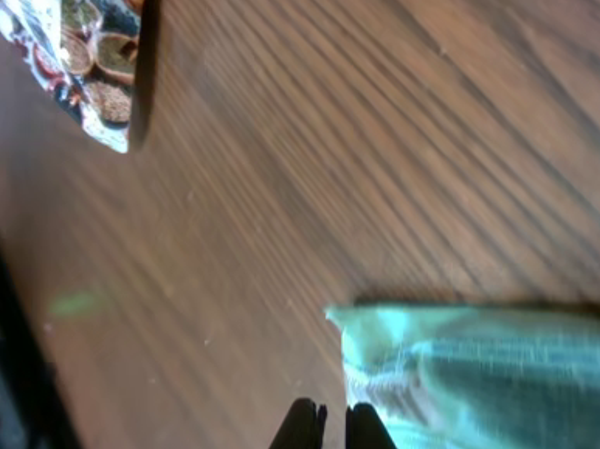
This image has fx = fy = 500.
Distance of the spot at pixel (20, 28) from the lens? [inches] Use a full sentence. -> The range from the camera to the spot at pixel (20, 28) is 9.2 in.
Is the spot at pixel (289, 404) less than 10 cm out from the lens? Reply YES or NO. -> NO
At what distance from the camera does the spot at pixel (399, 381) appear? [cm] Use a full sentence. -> Measured from the camera, the spot at pixel (399, 381) is 13.1 cm away.
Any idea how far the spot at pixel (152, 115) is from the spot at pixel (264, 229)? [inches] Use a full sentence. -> The estimated distance from the spot at pixel (264, 229) to the spot at pixel (152, 115) is 3.2 in.
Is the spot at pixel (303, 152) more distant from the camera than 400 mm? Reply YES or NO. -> NO
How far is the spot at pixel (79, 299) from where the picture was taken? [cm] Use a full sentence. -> The distance between the lens and the spot at pixel (79, 299) is 31.2 cm.
